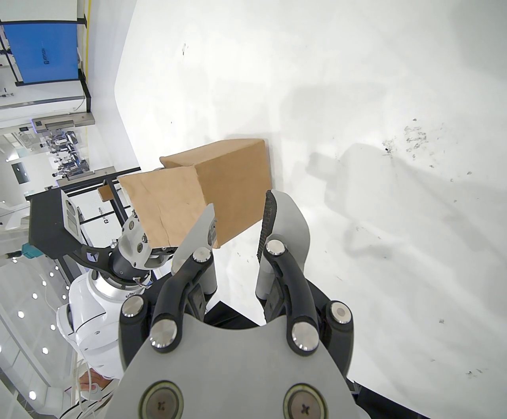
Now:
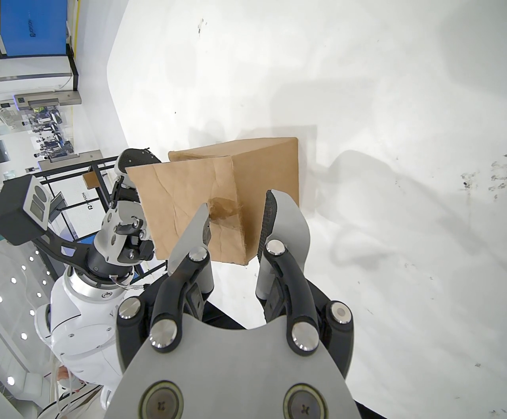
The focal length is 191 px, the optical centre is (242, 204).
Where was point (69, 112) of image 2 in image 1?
[84, 132]
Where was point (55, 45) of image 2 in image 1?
[67, 70]
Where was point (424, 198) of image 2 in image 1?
[361, 169]
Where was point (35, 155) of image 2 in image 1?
[53, 175]
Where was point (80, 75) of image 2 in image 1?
[92, 98]
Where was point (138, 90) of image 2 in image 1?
[141, 106]
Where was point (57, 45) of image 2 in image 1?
[70, 70]
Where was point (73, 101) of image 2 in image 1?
[87, 122]
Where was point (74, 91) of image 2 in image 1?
[88, 112]
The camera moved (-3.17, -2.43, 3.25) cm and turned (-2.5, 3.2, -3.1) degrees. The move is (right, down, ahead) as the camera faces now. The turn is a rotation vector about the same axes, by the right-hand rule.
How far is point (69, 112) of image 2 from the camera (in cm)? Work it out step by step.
Match in image 1: (84, 132)
Lens distortion: too large to triangulate
Depth by eye ~ 376.4 cm
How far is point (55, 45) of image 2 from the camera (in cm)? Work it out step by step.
Match in image 1: (67, 70)
Lens distortion: too large to triangulate
Depth by eye ~ 283.7 cm
